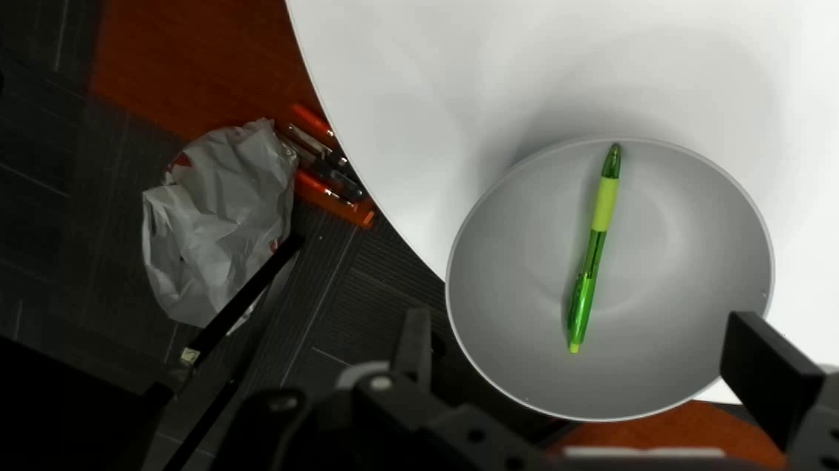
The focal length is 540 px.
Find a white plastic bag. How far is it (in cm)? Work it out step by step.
Position in the image: (216, 225)
Opposite edges: (151, 284), (280, 144)
Size in pixels = √((280 - 151)² + (284 - 144)²) = 190 px
True size ≈ 34.3 cm
Depth = focal length × true size / size in pixels = 540 × 34.3 / 190 = 97.5 cm
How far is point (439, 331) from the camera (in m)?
1.34
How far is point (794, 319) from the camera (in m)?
0.37
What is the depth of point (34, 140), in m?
1.13
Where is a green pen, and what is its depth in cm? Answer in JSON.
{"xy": [578, 312], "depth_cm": 33.7}
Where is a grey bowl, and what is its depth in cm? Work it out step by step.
Position in the image: (687, 249)
Opposite edges: (517, 401), (695, 154)
Size in pixels = √((695 - 517)² + (401 - 154)²) = 304 px
True size ≈ 17.0 cm
Depth = focal length × true size / size in pixels = 540 × 17.0 / 304 = 30.2 cm
